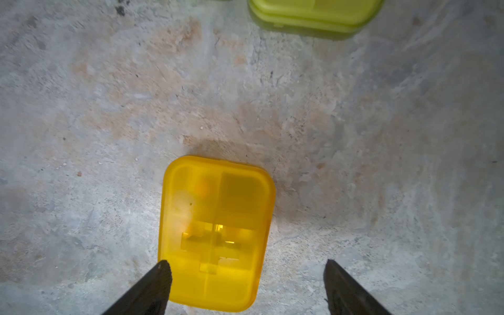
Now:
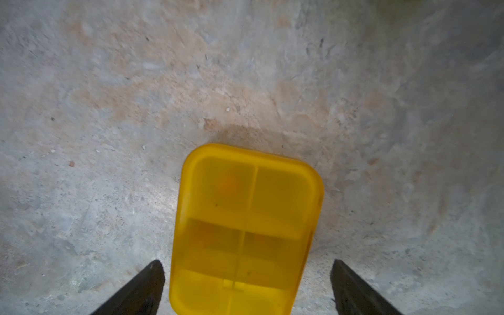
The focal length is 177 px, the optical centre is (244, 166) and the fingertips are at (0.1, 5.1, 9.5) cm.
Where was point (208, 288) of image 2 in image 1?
[187, 271]
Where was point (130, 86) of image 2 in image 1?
[124, 112]
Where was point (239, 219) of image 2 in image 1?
[210, 214]
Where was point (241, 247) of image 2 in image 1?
[213, 237]
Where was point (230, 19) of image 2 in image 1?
[200, 59]
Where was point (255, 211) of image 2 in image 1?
[223, 208]
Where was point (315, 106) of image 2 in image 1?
[270, 123]
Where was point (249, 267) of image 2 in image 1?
[220, 253]
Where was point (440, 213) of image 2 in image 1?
[380, 207]
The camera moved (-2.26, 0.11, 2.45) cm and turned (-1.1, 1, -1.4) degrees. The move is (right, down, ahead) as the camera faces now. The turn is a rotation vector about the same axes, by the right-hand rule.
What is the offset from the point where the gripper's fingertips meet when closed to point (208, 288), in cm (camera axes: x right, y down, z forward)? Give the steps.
In image 1: (187, 271)
Lens distortion: small
With the camera's turn undone = (187, 271) rotated by (1.1, -1, 1.4) degrees = (182, 266)
Shift in x = 182 - 208 = -26 px
Pixels from centre = 182 - 244 = -62 px
Depth = (focal length * move right - pixels from centre * move ahead) / shift = (177 * (-2.26) - (-62) * 2.45) / (-26) = (-400.02 - (-151.9)) / (-26) = -248.12 / (-26) = 9.5 cm
Right of the camera ~ -1.9 cm
Down from the camera ~ 6.1 cm
From the fingertips = (right, down, depth) - fingertips = (-1.9, 6.1, 9.5) - (0.1, 5.1, 9.5) = (-2.0, 1.0, 0.0) cm
Between the fingers? yes
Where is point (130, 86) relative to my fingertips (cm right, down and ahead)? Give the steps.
In image 1: (124, 112)
Lens distortion: small, but non-square pixels can throw off triangulation
Depth by eye ~ 9.9 cm
Right of the camera ~ -6.4 cm
Down from the camera ~ -4.2 cm
From the fingertips = (right, down, depth) - fingertips = (-6.4, -4.2, 9.9) - (0.1, 5.1, 9.5) = (-6.5, -9.3, 0.4) cm
Between the fingers? no
